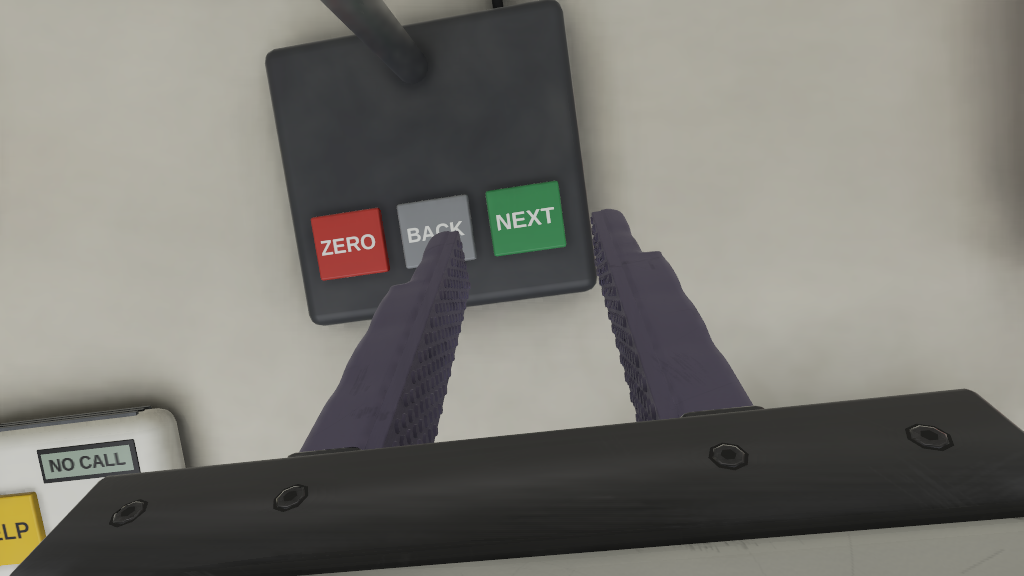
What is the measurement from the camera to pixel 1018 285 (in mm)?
312

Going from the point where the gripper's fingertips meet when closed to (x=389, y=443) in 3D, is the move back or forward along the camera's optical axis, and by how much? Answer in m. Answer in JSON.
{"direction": "back", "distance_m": 0.105}

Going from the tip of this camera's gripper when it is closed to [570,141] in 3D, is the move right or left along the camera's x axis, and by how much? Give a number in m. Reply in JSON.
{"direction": "right", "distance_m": 0.025}

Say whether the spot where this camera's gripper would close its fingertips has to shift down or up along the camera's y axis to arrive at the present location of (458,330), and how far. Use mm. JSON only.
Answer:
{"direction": "down", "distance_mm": 28}

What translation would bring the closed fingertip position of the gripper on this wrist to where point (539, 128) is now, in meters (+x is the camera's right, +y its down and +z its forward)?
(0.008, -0.072, 0.086)

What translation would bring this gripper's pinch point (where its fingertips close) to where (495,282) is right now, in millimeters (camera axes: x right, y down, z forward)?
(-16, 11, 97)

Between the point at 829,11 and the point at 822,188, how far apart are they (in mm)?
98

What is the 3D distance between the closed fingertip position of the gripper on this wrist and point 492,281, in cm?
9.9

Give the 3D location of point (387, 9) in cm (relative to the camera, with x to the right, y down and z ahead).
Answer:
(-5.2, -11.6, 22.6)

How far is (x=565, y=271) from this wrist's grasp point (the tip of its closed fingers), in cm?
9.6

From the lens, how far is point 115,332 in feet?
1.19

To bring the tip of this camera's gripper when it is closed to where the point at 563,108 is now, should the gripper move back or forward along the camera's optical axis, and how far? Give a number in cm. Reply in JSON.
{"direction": "forward", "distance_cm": 8.5}

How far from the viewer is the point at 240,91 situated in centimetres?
33.8

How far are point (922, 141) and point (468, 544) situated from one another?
359 mm

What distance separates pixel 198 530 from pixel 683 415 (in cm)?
7.4

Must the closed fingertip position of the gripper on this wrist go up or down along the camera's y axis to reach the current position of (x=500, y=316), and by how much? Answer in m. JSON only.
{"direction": "down", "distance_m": 0.032}

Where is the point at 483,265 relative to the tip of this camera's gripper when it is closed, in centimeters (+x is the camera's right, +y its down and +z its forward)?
(-2.2, 0.2, 9.6)

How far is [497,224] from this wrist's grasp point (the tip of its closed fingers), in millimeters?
92

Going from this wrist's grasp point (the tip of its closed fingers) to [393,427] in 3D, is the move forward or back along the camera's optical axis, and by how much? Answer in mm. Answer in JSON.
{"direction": "back", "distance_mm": 102}

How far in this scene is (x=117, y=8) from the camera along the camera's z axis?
0.34 m
